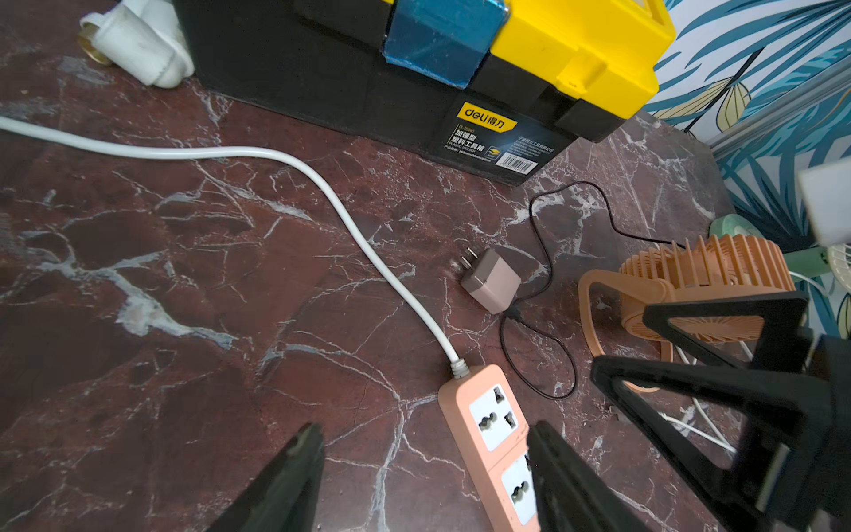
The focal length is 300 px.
the small orange fan seen at <700, 275> horizontal side vs hand: right
the small orange fan seen at <700, 275> forward separation from the fingertips along the tool axis (centimeters): 16
